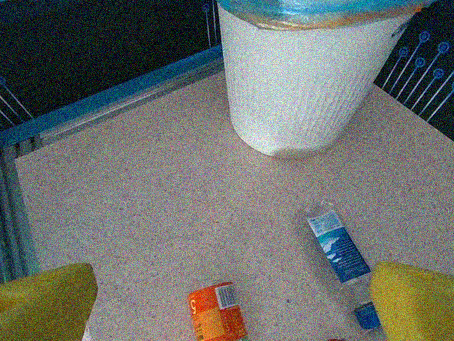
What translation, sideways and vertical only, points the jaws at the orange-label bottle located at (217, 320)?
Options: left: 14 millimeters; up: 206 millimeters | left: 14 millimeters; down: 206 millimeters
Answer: left: 14 millimeters; down: 206 millimeters
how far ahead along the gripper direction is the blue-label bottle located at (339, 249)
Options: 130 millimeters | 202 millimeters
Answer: 202 millimeters
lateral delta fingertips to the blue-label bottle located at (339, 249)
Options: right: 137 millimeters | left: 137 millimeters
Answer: right: 137 millimeters
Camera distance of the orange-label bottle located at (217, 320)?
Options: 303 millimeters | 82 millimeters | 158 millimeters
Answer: 303 millimeters
